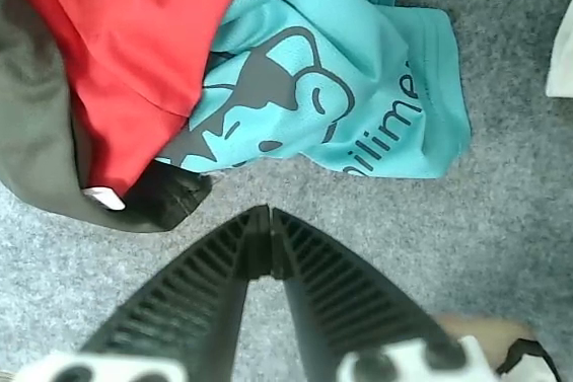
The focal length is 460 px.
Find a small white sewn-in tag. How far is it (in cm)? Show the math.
Location: (102, 197)
Edges: (91, 187), (123, 208)
Apparent size = sqrt((123 - 91)^2 + (208 - 187)^2) = 38 px
Real size: about 1.6 cm
Distance = focal length * real size / apparent size = 460 * 1.6 / 38 = 19.4 cm
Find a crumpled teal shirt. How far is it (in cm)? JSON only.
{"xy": [325, 73], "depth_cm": 17.8}
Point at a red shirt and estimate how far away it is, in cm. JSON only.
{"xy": [128, 17], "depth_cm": 17.8}
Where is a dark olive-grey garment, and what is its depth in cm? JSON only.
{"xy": [19, 130], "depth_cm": 18.2}
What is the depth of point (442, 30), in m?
0.209
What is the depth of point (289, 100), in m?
0.183
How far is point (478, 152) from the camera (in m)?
0.228
